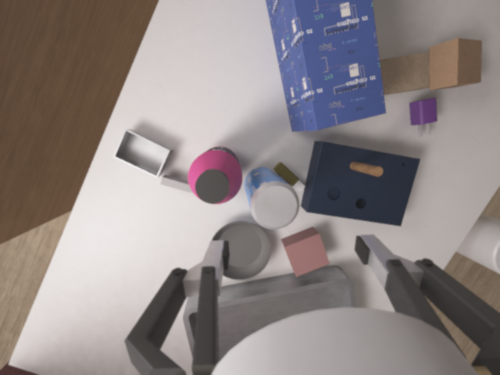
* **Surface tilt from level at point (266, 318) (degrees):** 0°
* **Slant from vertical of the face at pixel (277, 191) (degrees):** 90°
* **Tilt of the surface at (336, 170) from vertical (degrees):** 90°
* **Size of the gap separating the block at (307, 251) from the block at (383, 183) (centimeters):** 3.0 centimetres
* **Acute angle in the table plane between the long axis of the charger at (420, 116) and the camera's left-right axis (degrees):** 79°
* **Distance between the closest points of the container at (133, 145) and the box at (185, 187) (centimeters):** 0.5 centimetres
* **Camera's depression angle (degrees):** 78°
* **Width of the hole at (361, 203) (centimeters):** 1.6 centimetres
